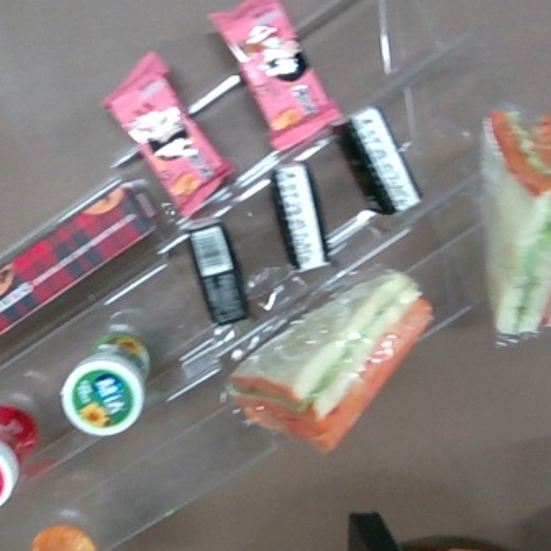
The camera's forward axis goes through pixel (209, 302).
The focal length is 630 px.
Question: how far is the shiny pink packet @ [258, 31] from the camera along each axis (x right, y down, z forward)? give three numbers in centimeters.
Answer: [3.8, -21.1, 49.0]

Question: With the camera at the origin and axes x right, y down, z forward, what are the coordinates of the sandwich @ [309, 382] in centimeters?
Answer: [5.5, 4.5, 35.0]

